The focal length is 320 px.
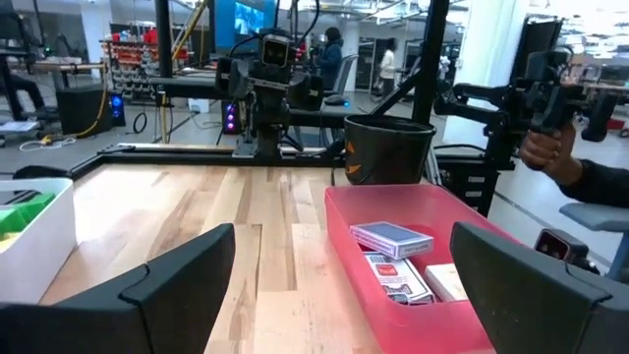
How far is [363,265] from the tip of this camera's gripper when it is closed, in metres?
0.21

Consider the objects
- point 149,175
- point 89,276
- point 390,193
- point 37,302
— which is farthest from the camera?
point 149,175

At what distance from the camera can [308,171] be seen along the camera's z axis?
28.63 inches

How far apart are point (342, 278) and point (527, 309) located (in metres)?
0.32

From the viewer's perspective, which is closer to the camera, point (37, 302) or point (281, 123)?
point (37, 302)

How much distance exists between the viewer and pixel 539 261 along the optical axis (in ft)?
0.25

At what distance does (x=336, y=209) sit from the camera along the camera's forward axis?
1.301 feet

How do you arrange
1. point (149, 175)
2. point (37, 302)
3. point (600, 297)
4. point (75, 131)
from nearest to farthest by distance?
point (600, 297)
point (37, 302)
point (149, 175)
point (75, 131)

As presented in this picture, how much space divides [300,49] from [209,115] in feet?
13.57

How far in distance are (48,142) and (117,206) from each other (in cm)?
373.5

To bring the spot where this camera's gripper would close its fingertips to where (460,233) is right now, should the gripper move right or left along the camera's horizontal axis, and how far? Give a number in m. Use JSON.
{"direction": "right", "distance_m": 0.036}

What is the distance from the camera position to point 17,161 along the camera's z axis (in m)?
2.76

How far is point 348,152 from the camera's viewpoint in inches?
24.19

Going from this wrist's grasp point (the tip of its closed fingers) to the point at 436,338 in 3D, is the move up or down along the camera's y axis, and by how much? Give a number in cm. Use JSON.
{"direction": "down", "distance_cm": 11.4}

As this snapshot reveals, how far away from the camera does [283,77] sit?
0.56 metres

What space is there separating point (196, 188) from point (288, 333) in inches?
15.28

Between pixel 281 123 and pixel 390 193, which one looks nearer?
pixel 390 193

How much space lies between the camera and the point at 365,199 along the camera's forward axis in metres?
0.48

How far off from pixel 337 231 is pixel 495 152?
602 mm

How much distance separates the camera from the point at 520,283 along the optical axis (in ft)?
0.25

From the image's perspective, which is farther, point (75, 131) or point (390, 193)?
point (75, 131)

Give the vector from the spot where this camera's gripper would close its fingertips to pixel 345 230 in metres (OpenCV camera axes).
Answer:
(0.022, 0.038, 0.250)

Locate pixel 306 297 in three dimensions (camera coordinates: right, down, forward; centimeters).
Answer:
(-1.2, 12.8, 34.5)

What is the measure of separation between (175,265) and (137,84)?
191.60 inches

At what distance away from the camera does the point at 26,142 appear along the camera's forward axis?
322.6cm

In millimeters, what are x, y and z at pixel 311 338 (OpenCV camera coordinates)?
(-6, 148, 295)

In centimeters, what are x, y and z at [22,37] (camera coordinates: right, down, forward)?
(-321.1, -154.1, 344.0)
